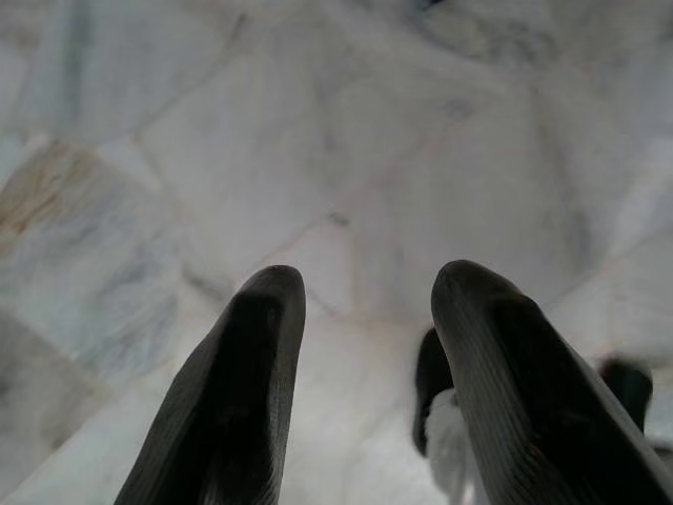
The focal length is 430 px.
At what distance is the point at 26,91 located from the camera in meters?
0.854

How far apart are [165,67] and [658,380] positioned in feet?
3.280

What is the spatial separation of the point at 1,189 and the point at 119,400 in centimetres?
46.0

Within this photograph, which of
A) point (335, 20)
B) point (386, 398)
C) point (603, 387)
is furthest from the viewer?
point (335, 20)

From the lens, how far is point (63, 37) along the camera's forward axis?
0.861 metres

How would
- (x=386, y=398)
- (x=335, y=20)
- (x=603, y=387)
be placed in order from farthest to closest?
(x=335, y=20) → (x=386, y=398) → (x=603, y=387)

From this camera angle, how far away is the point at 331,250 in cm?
67.2

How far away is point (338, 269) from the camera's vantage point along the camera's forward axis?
0.670 m

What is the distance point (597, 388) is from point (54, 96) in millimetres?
1047

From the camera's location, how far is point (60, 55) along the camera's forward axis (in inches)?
33.80

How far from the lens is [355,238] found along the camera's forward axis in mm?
670

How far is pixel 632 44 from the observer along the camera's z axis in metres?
0.795

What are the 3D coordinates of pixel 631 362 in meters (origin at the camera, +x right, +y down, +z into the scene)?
(0.427, 0.163, 0.625)

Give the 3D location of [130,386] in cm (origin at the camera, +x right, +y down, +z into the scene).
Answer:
(-34.4, 22.2, 70.1)

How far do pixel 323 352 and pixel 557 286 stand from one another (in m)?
0.368

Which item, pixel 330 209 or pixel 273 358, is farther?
pixel 330 209

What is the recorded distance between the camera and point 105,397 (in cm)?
71.0

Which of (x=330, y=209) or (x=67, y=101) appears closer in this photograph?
(x=330, y=209)

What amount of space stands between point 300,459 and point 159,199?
1.590 feet

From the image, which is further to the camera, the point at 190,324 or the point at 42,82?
the point at 42,82

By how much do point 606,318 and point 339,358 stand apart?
0.402 metres

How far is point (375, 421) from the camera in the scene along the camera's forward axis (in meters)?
0.655

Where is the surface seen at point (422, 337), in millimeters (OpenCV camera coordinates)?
(124, 130, 651)
